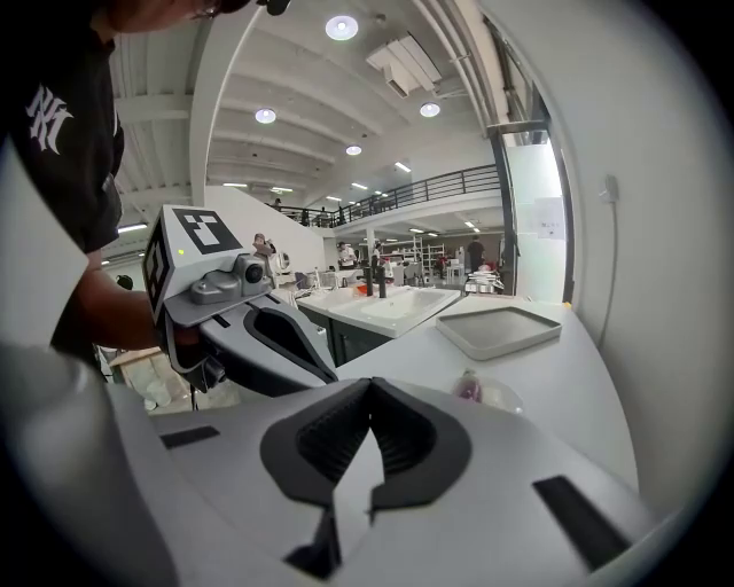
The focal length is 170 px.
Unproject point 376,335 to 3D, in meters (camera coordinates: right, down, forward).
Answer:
(0.020, 0.144, 0.620)

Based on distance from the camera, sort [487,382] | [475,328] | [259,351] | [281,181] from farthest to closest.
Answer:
[281,181], [475,328], [487,382], [259,351]

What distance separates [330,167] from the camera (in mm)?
5481

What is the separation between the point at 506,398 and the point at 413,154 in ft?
19.828

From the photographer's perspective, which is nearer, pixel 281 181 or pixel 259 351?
pixel 259 351

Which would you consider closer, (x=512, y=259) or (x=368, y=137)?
(x=512, y=259)

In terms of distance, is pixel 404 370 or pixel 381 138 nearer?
pixel 404 370

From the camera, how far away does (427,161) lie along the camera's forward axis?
4199mm

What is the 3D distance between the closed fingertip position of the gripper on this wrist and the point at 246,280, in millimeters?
120

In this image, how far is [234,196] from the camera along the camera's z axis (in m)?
3.268

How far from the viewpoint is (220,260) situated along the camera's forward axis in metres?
0.114

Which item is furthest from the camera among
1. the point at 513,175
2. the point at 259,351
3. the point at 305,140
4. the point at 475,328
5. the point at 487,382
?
the point at 305,140

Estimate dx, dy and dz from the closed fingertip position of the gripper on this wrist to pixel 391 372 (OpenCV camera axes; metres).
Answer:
(0.056, 0.133, 0.295)

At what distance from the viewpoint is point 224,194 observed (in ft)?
10.009

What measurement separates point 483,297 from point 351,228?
242.16 inches

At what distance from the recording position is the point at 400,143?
4.223 meters

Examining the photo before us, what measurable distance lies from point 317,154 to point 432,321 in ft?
21.416

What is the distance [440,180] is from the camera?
14.138 ft

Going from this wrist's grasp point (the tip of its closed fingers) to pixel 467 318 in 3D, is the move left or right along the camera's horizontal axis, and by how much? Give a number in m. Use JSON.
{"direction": "right", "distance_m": 0.389}

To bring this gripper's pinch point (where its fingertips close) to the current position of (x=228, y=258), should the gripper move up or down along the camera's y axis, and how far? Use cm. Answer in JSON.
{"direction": "up", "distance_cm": 8.4}

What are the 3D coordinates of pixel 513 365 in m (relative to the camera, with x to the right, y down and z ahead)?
(0.349, 0.172, 0.341)

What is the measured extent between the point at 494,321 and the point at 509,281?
1.457 meters

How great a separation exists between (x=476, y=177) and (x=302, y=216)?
5.915 metres

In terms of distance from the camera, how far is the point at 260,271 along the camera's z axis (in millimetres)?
139

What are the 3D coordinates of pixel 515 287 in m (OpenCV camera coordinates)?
(1.547, -0.091, 1.553)

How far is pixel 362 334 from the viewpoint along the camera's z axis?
0.675 m

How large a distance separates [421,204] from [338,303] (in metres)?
4.984
